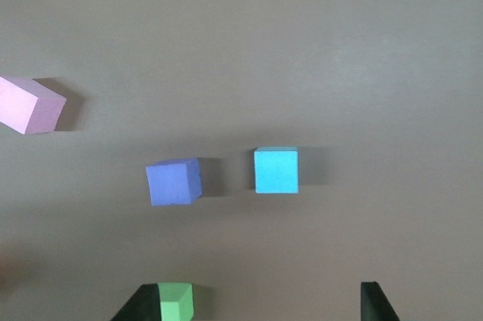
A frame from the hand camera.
Gripper shoves the purple block at (174,181) sideways, camera view: which way does it go, left or right?
Left.
Which sideways nudge to the cyan block at (276,170) is the risky one with the purple block at (174,181) nearby, right or left from the camera's view?
Left.
Project the centers of the cyan block at (276,170) and the green block at (175,308) onto the image's horizontal axis. Which end of the resulting interval, right or left, comes from the green block at (175,308)?
Left.
Taking the top-left corner as the origin, which would have the maximum y pixel coordinate, the cyan block at (276,170) or the green block at (175,308)?
The green block.
